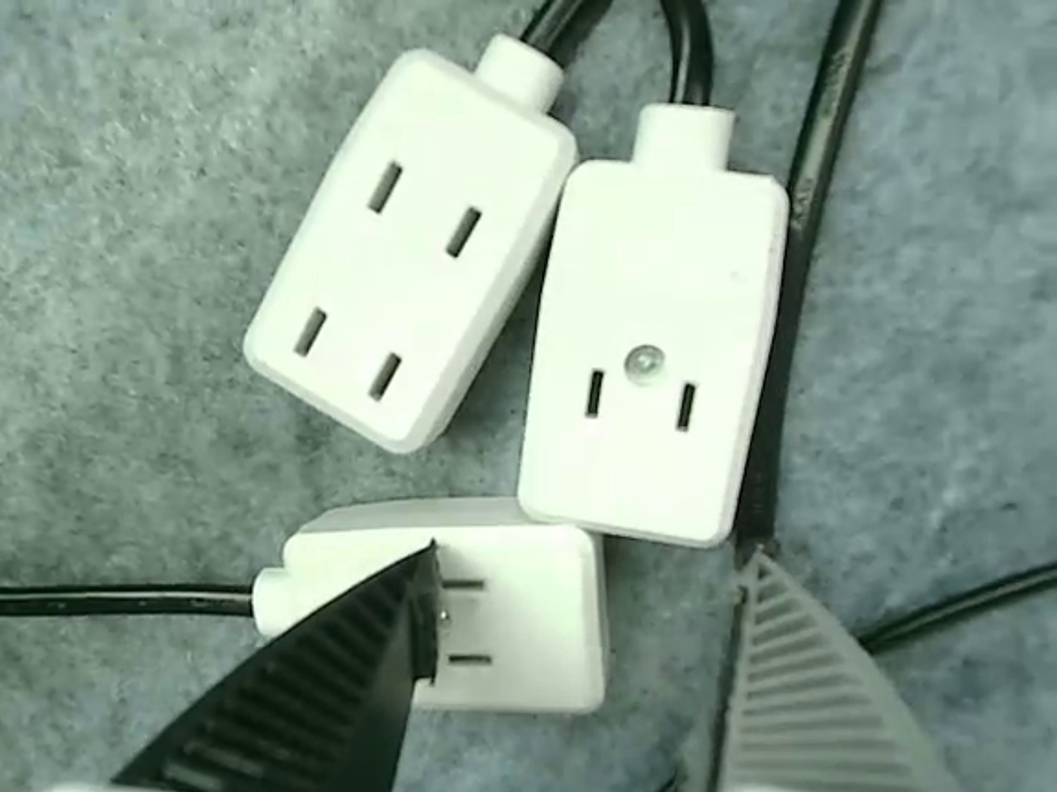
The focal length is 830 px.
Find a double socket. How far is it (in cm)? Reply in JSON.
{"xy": [410, 248], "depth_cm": 10.5}
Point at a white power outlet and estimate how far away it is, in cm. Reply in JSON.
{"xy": [653, 350], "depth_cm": 10.5}
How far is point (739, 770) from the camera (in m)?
0.081
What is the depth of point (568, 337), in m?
0.106
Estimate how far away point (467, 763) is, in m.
0.150
